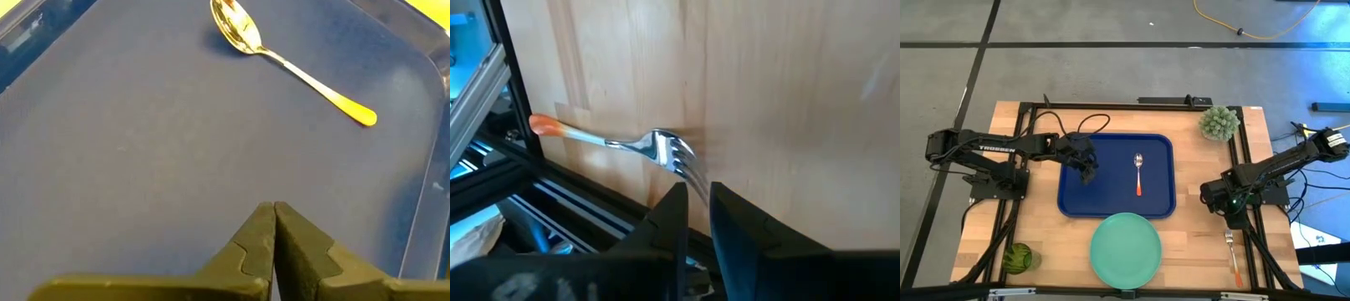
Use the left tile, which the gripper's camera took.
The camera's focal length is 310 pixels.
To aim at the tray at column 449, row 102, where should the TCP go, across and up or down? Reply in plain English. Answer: Lining up the fingers on the tray at column 449, row 102 means moving them 19.2 centimetres to the right and 0.8 centimetres up.
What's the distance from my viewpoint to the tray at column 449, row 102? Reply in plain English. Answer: The photo places the tray at column 449, row 102 at a depth of 30.0 centimetres.
